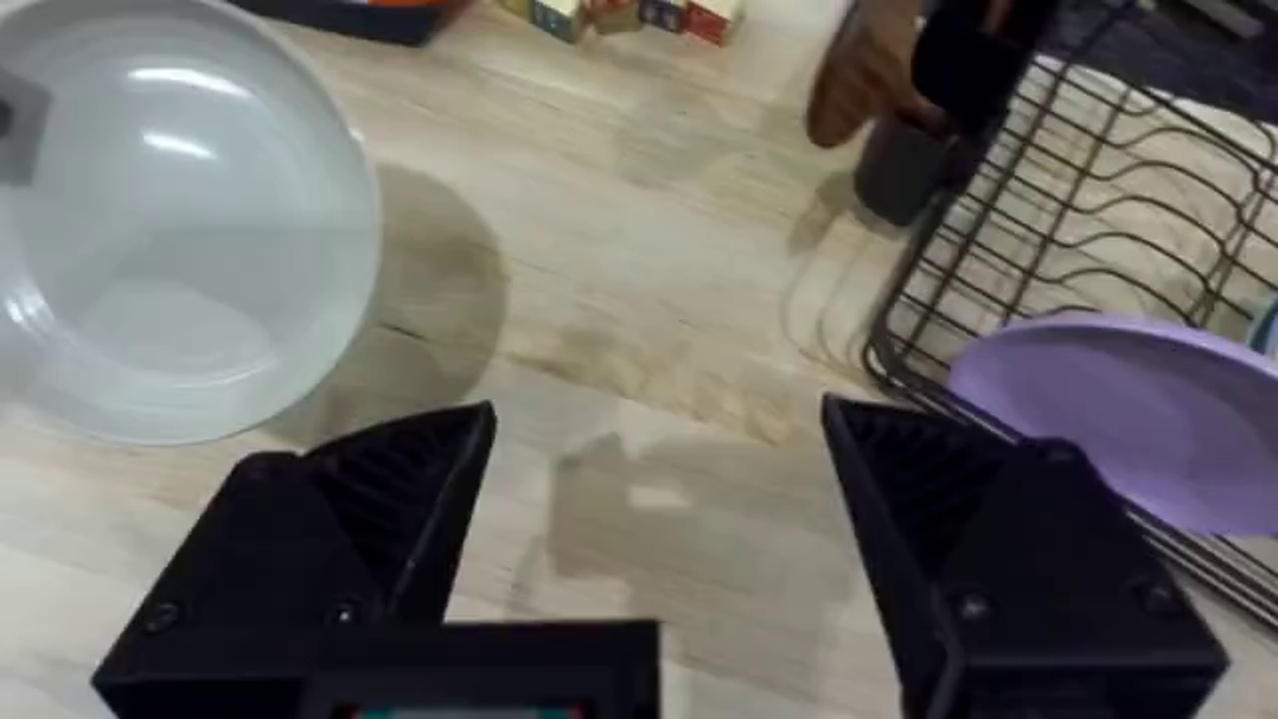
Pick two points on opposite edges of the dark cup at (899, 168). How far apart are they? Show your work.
Actual size ≈ 4.6 cm
Opposite edges: (862, 150), (939, 189)
Apparent size = sqrt((939 - 862)^2 + (189 - 150)^2) = 86 px
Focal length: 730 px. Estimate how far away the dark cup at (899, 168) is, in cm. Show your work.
Depth = focal length * actual size / apparent size = 730 * 4.6 / 86 = 39.0 cm
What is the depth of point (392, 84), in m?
0.47
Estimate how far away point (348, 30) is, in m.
0.47
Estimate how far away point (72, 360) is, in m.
0.29
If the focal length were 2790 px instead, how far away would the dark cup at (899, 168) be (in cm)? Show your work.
Depth = focal length * actual size / apparent size = 2790 * 4.6 / 86 = 149.2 cm
